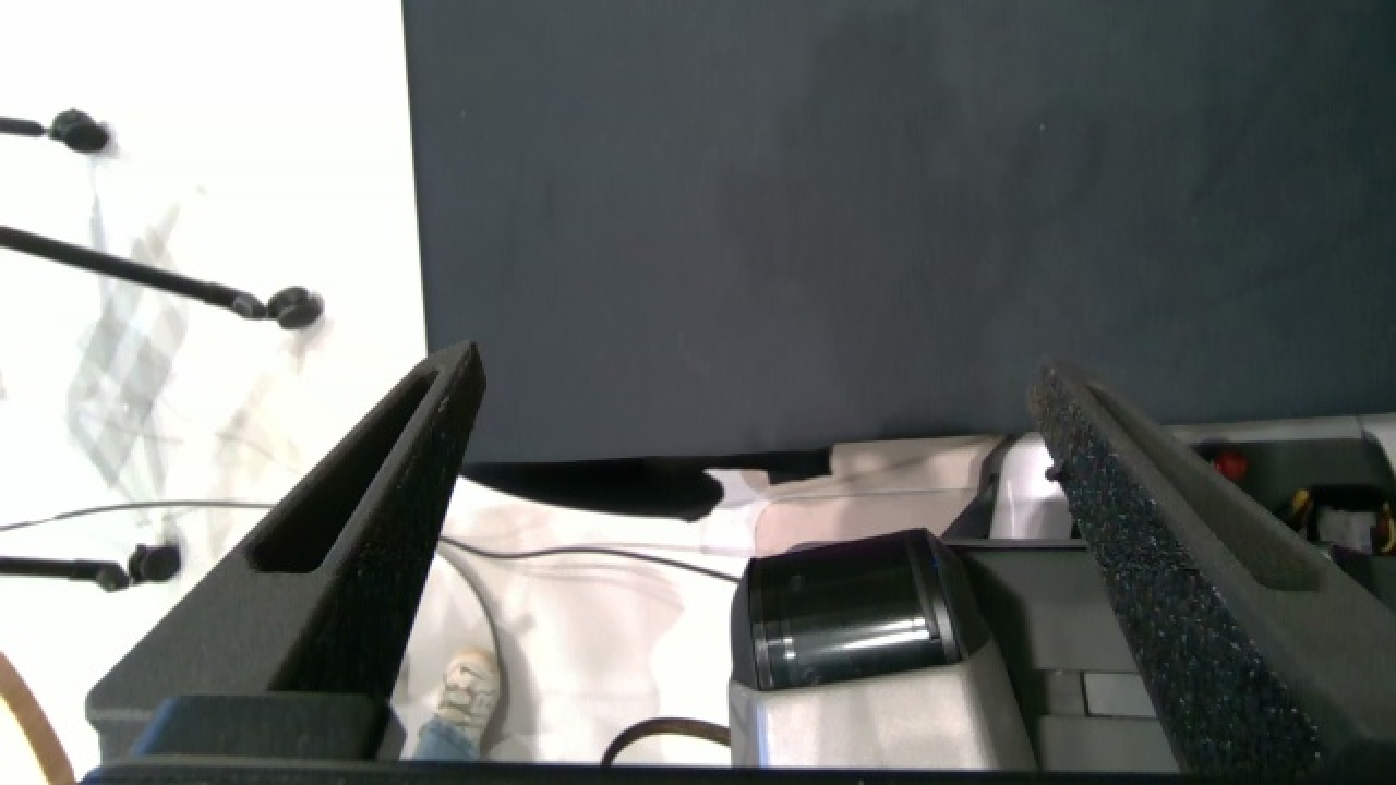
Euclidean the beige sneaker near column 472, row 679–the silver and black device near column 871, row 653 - 118.7 centimetres
